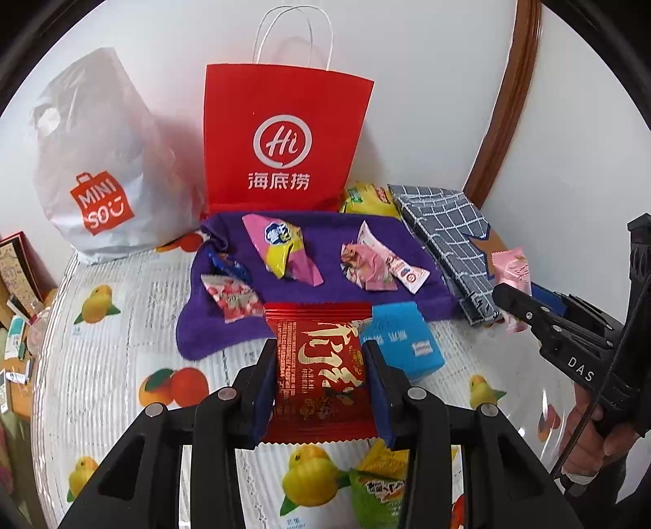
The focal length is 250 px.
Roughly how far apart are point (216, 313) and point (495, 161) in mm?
765

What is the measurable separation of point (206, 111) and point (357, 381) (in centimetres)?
34.5

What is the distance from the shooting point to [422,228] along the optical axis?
0.412 metres

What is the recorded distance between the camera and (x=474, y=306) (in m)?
0.343

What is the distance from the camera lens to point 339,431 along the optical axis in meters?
0.093

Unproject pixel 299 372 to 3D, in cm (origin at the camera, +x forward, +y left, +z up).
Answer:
(10.2, 0.9, -3.8)

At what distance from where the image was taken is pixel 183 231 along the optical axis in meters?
0.360

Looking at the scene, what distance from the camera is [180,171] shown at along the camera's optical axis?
1.048 ft

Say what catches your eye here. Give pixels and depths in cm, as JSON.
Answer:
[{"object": "glossy red foil snack packet", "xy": [321, 366], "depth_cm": 10.4}]

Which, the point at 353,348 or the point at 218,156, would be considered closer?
the point at 353,348

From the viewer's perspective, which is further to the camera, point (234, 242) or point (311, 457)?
point (234, 242)

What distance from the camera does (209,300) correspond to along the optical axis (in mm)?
255

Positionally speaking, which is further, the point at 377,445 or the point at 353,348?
the point at 377,445

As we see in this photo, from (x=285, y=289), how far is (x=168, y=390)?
0.637 feet

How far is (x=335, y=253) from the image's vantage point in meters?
0.397

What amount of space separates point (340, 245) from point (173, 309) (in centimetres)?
27.7

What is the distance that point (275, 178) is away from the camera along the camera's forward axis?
35.7cm

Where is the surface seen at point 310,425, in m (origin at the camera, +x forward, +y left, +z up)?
(0.093, 0.004, -0.060)
